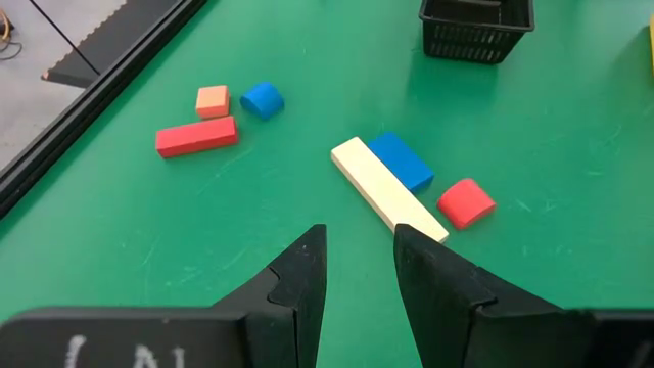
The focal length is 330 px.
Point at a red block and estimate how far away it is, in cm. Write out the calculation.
Position in the image: (466, 203)
Endpoints: (448, 219), (481, 190)
Apparent size = sqrt((481 - 448)**2 + (219 - 190)**2) = 44 px
Real size ~ 3.4 cm
Distance from the camera = focal length * real size / apparent size = 330 * 3.4 / 44 = 25.5 cm
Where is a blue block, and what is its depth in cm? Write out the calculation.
Position in the image: (389, 148)
Endpoints: (377, 138), (426, 186)
Apparent size = sqrt((426 - 377)**2 + (186 - 138)**2) = 69 px
Real size ~ 6.2 cm
Distance from the camera = focal length * real size / apparent size = 330 * 6.2 / 69 = 29.7 cm
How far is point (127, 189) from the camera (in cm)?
30.5
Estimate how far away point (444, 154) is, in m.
0.30
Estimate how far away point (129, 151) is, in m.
0.33
